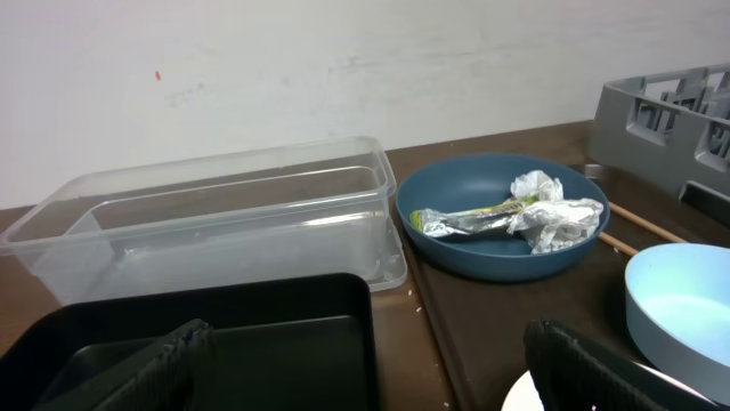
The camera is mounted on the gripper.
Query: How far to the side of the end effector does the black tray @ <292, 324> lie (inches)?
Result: 2.5 in left, approximately.
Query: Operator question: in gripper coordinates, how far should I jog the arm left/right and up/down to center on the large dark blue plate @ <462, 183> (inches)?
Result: It's 4.6 in right and 4.1 in down.
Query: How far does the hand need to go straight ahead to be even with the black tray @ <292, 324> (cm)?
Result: Approximately 17.0 cm.
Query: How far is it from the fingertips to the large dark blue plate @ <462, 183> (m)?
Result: The gap is 0.390 m.
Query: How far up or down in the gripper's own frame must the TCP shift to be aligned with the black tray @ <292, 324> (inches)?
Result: It's 6.3 in down in the gripper's frame.
